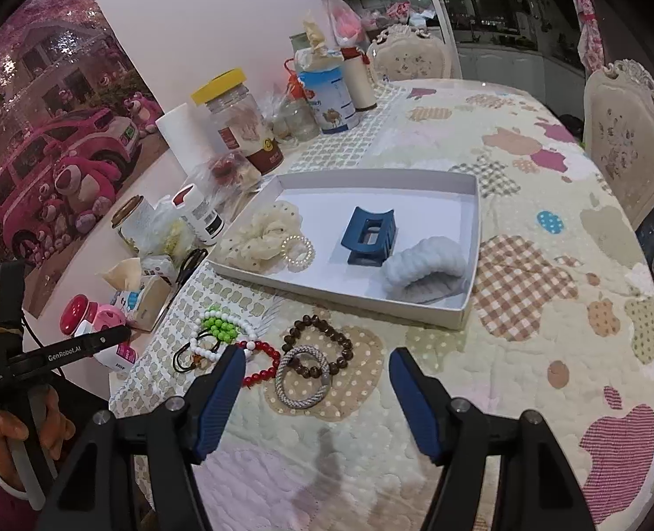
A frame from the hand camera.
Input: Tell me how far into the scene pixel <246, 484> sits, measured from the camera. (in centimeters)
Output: About 17.4 cm from the camera.
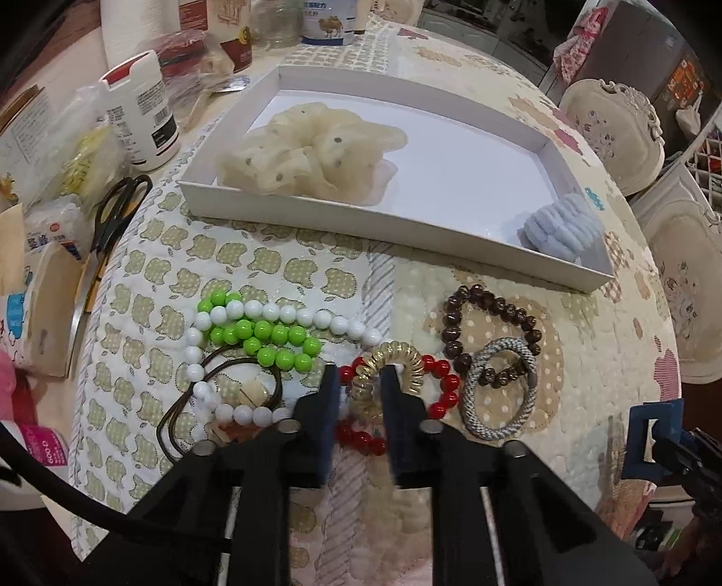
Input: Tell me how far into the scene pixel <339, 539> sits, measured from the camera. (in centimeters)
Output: About 10.3 cm from the camera.
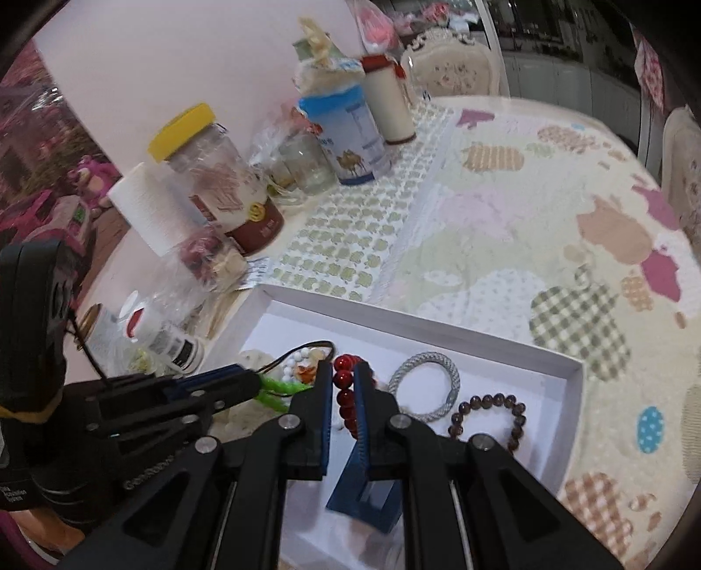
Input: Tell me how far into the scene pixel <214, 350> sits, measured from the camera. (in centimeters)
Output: About 27.9 cm from the camera.
